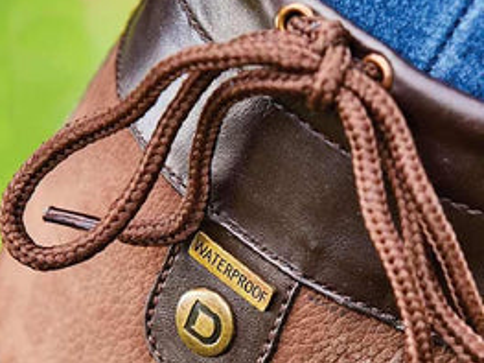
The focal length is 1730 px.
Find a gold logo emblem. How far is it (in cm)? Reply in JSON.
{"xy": [230, 271], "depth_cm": 39.5}
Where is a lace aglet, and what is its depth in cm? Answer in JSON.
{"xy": [70, 218], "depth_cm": 41.4}
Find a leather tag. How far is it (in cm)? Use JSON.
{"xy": [201, 297], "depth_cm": 40.0}
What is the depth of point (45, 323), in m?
0.442
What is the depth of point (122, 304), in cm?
42.0
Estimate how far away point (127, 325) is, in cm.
41.9
